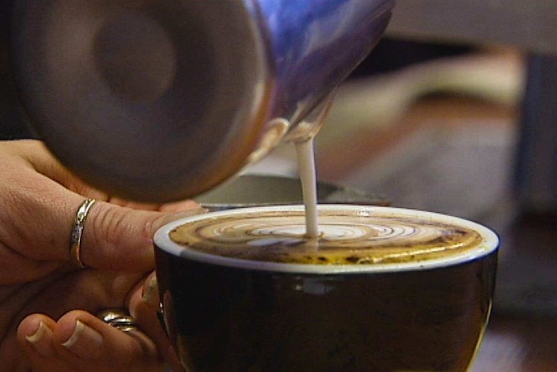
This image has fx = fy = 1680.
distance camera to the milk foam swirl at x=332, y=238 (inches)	18.4
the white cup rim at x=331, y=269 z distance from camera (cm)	43.5
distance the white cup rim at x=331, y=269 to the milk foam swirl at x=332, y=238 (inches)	1.3
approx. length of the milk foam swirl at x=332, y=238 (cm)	8.6
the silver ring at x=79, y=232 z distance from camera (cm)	51.3
